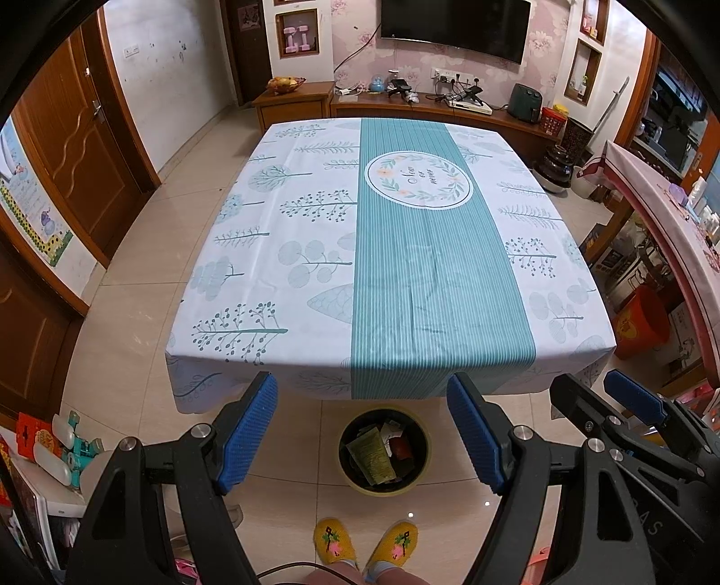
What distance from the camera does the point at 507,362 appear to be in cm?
28.8

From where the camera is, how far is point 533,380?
1.119ft

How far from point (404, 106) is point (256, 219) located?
1.608 meters

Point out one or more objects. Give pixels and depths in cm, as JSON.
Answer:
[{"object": "table", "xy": [315, 279], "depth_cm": 34.2}, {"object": "round black bin", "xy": [384, 451], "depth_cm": 64.5}]

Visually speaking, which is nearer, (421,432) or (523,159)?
(421,432)

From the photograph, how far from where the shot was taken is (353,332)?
0.305m

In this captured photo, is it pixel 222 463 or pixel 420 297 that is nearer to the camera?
pixel 222 463

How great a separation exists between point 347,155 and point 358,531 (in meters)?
1.023

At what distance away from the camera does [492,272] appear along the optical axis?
0.349 m

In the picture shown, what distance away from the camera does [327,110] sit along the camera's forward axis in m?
1.419

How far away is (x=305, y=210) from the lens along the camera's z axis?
0.412 meters

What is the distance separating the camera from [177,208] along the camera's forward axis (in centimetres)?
148.0

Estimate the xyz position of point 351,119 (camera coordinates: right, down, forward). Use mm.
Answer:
(-21, -490, 615)

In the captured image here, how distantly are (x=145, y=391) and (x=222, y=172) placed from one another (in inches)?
61.21

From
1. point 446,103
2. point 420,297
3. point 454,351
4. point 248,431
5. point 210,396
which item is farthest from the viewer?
point 446,103

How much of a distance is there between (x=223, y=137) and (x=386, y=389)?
272.1 centimetres

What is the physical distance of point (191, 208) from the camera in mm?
1461

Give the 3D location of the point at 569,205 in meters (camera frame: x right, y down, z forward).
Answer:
(1.561, -0.737, 1.518)
